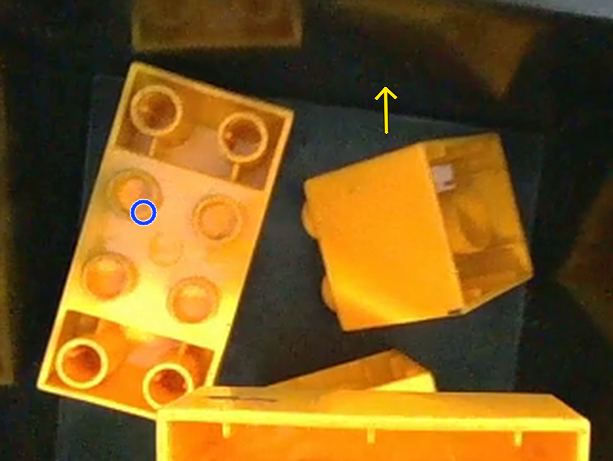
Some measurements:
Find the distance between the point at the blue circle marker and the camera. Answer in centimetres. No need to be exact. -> 14
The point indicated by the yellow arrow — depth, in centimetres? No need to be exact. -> 14
